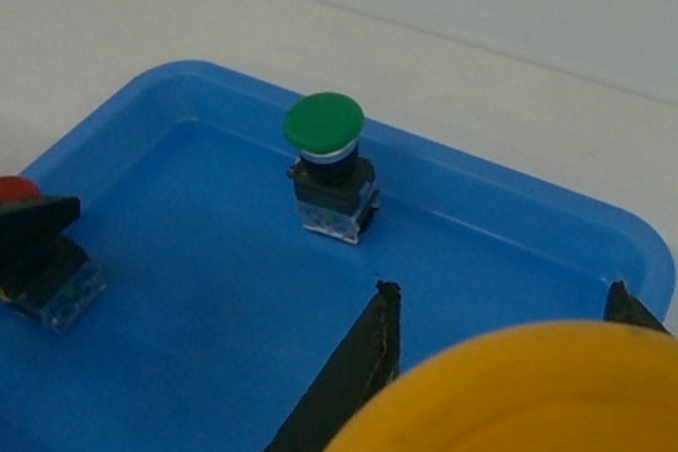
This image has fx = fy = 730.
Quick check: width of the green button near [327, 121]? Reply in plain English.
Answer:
Maybe 0.036 metres.
